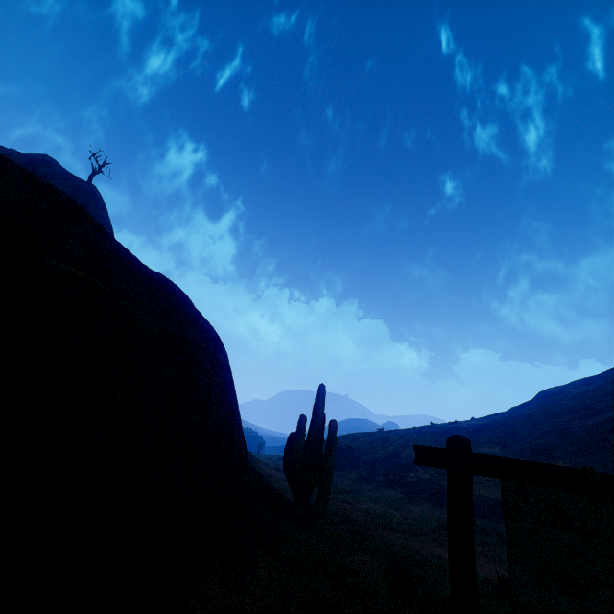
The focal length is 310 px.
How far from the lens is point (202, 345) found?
738cm

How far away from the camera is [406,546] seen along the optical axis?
8781mm

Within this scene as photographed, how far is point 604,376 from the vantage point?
38.0 metres

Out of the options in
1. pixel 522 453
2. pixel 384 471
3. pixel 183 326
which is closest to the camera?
pixel 183 326

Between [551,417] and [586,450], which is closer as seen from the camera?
[586,450]

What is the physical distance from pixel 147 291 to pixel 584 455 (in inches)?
1020

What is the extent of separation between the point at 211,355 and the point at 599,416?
28.9m

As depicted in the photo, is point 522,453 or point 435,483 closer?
point 435,483

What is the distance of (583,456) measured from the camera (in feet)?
62.2

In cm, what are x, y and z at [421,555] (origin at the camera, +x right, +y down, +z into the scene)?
(311, 676, 834)

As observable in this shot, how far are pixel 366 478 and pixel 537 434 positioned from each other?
49.9 ft

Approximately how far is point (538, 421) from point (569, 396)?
20.6 feet

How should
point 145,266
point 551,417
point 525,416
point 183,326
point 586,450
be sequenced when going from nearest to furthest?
point 183,326 → point 145,266 → point 586,450 → point 551,417 → point 525,416

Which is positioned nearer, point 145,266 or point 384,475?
point 145,266

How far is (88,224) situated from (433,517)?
19.4 m

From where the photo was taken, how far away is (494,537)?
12.6m

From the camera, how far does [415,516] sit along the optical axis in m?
14.4

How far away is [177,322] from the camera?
769cm

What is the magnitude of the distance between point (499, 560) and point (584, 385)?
4244 cm

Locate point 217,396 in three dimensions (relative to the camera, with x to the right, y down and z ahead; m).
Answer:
(-2.03, 2.03, 6.95)

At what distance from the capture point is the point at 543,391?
41.8 metres

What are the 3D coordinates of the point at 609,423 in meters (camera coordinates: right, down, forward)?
(20.07, 7.73, 20.36)

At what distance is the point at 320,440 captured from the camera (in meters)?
10.5
